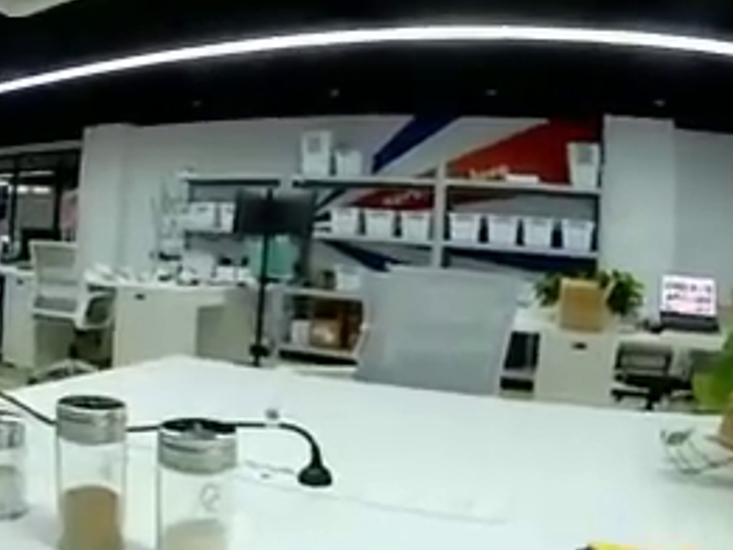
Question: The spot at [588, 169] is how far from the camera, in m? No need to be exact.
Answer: 4.98 metres

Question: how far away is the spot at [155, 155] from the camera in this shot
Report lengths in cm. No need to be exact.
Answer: 534 centimetres

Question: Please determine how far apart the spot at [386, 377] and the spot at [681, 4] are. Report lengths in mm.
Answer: 3163 millimetres

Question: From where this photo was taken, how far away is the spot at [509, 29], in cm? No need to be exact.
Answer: 355 centimetres

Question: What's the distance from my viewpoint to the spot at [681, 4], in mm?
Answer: 3120 millimetres

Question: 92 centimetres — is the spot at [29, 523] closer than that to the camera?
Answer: Yes

